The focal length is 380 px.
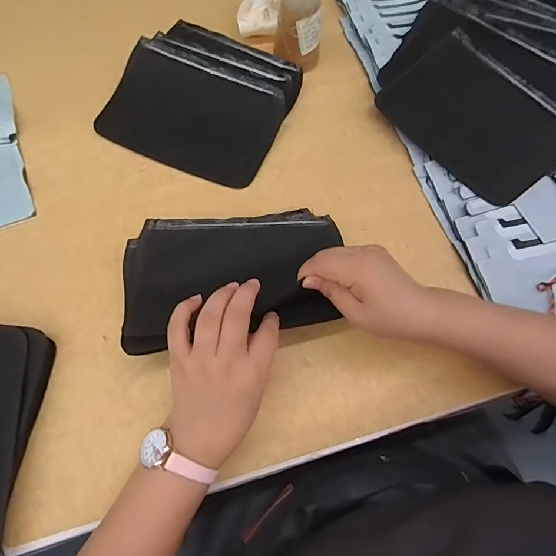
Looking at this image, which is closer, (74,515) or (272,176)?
(74,515)

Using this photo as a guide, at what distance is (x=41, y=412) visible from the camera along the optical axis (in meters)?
0.362

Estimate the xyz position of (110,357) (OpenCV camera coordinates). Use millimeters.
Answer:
(-169, 80, 388)

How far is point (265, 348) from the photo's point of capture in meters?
0.310

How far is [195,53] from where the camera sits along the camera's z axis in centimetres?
52.9

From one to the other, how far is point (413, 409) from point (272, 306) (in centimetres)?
17.1

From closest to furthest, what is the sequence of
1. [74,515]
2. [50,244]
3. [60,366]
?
1. [74,515]
2. [60,366]
3. [50,244]

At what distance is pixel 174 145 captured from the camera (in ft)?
1.616

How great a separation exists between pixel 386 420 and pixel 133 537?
23.2 centimetres

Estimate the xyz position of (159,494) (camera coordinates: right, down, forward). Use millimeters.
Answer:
(-92, 169, 300)

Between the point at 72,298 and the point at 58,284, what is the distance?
2.6 centimetres

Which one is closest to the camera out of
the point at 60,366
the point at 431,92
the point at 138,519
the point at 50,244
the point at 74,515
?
the point at 138,519

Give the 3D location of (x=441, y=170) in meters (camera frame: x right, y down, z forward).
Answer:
(0.205, -0.135, 0.481)

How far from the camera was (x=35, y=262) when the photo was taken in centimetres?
42.7

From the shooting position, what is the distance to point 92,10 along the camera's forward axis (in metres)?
0.626

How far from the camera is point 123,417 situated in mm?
366

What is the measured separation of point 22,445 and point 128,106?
0.406 m

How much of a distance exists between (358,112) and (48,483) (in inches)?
21.95

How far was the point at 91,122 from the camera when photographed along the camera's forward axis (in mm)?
501

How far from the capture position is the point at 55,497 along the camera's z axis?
0.336 m

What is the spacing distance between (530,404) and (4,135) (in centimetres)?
69.7

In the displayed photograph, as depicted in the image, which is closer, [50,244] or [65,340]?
[65,340]
